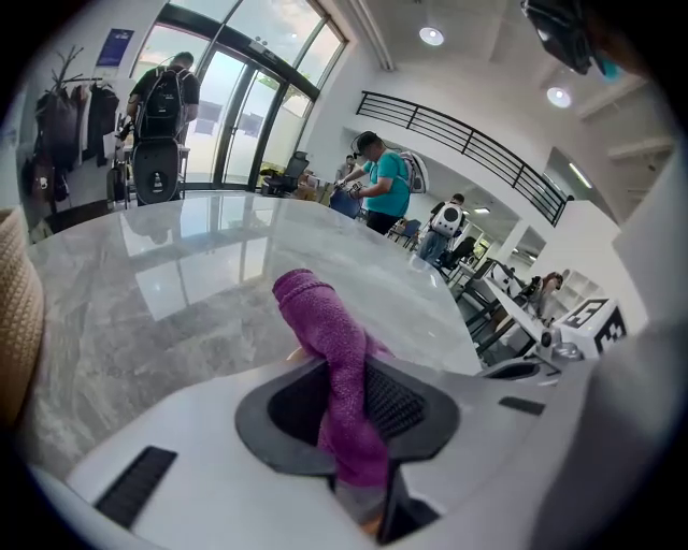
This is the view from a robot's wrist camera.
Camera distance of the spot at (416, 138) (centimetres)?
317.2 centimetres
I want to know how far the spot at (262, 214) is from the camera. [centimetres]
36.5 centimetres
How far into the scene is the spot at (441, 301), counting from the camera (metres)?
0.372 metres
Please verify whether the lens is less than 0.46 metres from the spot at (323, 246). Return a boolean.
True
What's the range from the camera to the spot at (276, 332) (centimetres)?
14.3 centimetres
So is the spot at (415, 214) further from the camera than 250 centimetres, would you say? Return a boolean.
True
